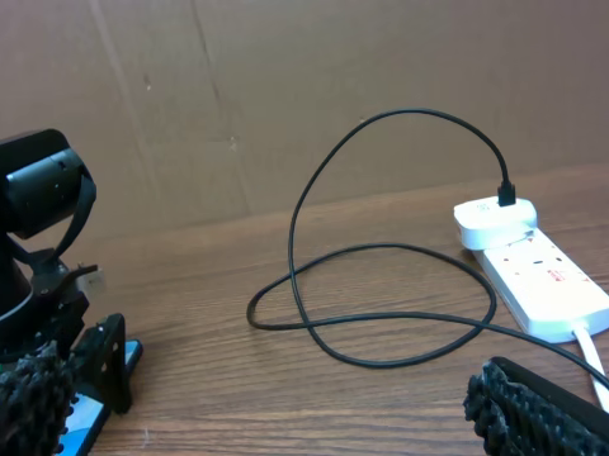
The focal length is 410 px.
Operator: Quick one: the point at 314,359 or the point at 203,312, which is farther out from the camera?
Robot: point at 203,312
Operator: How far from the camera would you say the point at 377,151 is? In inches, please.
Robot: 23.4
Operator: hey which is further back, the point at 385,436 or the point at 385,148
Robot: point at 385,148
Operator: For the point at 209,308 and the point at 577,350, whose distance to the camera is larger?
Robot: point at 209,308
